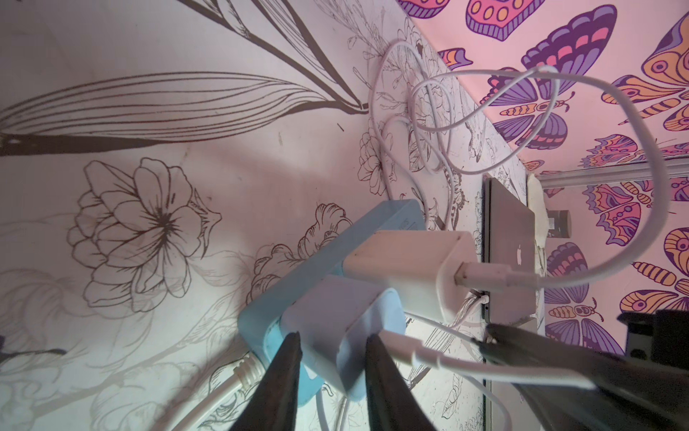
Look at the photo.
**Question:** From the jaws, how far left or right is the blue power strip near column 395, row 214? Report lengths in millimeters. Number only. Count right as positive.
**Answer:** +47

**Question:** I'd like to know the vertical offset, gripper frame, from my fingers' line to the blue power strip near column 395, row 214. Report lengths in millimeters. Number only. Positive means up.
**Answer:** +4

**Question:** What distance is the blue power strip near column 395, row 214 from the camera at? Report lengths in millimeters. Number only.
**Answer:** 183

